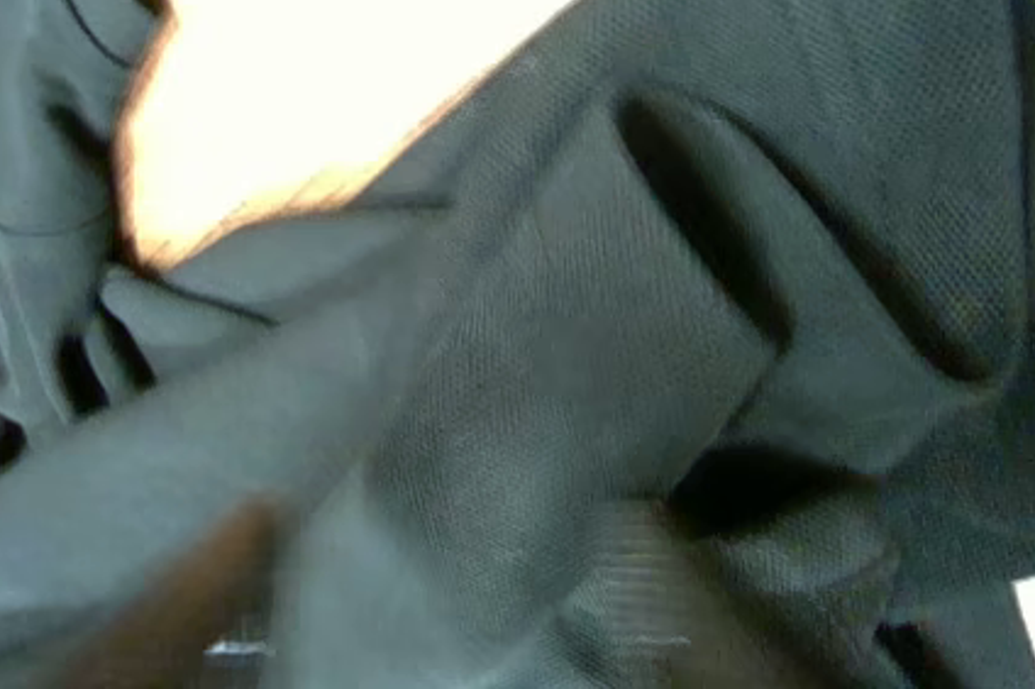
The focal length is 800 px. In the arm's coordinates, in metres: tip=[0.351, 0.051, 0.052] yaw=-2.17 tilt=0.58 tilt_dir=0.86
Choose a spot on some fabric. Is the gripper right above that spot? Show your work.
Fabric: at (655, 299)
Going straight down, the gripper lands at: (542, 438)
Gap right in the picture: about 0.011 m
Gap up in the picture: about 0.022 m
Picture right, in the arm's axes = (cos(yaw), sin(yaw)) = (cos(-2.17), sin(-2.17)) = (-0.564, -0.826)
Picture up, in the arm's axes = (-sin(yaw), cos(yaw)) = (0.826, -0.564)
Move = gap right * picture right + gap up * picture up = 0.011 * (-0.564, -0.826) + 0.022 * (0.826, -0.564) = (0.012, -0.021) m
Goal = tip + move = (0.351, 0.051) + (0.012, -0.021) = (0.363, 0.030) m
Distance to move = sqrt(0.012^2 + (-0.021)^2) = 0.024 m
Lined up (within 0.02 m)? 0.024 >= 0.02, so no
